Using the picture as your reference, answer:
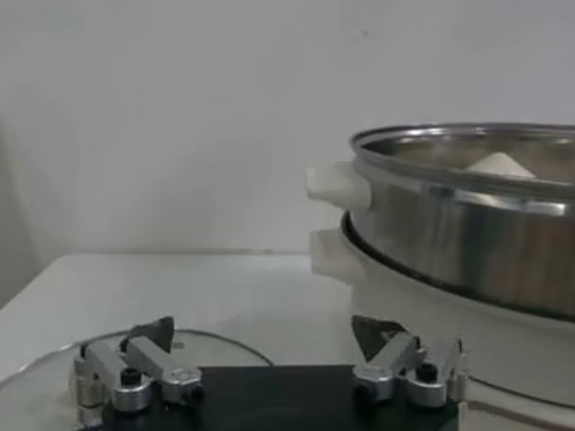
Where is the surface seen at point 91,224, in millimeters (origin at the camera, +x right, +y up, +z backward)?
(-312, -14, -681)

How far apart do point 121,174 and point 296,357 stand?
1.287ft

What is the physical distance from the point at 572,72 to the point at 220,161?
0.494 metres

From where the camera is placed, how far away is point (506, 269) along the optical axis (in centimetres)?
25.7

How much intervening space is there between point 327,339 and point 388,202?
0.231 metres

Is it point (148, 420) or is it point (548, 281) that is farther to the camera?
point (548, 281)

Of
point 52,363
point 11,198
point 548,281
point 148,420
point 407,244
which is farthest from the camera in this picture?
point 11,198

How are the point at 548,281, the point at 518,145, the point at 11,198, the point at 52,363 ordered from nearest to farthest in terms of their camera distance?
the point at 548,281, the point at 52,363, the point at 518,145, the point at 11,198

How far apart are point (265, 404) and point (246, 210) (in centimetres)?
53.9

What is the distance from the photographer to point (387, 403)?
0.160 metres

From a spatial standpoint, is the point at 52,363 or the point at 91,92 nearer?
the point at 52,363

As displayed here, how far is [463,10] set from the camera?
0.604m

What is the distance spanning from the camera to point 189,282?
603 millimetres

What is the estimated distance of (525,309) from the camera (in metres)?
0.257

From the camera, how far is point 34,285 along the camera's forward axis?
0.580m

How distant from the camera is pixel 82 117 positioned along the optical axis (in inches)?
24.85

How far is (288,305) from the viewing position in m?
0.554

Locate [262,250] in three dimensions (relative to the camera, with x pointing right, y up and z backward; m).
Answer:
(-0.041, -0.055, -0.706)

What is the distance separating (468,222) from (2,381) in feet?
1.379

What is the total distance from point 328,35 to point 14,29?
44.1 centimetres

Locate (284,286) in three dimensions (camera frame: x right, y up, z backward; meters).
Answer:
(-0.006, -0.096, -0.601)

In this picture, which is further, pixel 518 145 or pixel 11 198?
pixel 11 198

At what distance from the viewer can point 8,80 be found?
0.611 metres
